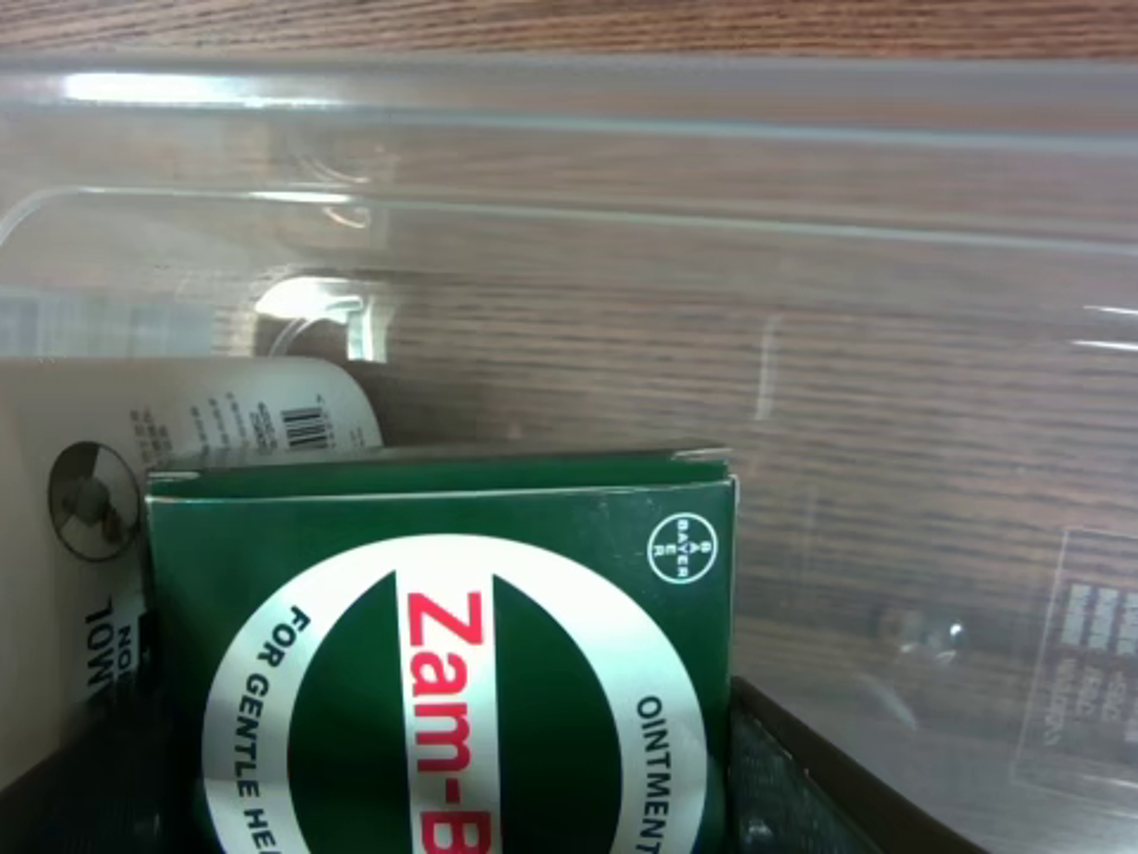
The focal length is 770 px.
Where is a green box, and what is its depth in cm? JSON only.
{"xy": [442, 613], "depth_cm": 7.8}
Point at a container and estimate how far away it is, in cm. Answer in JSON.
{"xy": [868, 269], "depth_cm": 14.1}
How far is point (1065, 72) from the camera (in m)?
0.13
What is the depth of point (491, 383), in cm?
16.1
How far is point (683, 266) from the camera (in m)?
0.15
